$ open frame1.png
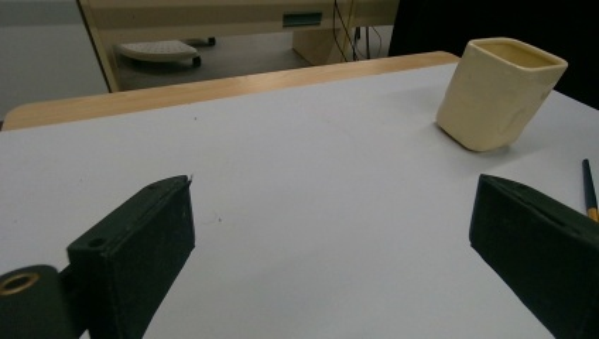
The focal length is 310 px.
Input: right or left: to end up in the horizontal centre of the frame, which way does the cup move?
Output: left
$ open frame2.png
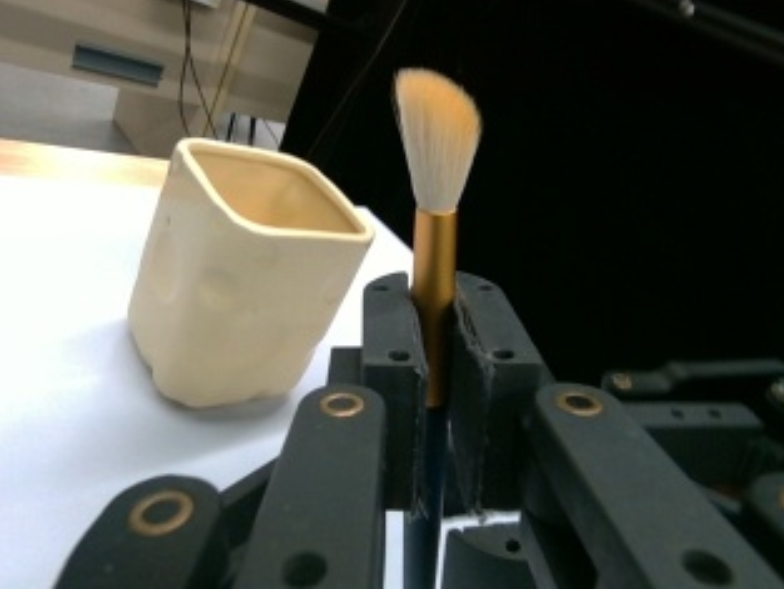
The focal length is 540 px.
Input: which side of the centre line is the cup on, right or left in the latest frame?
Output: left
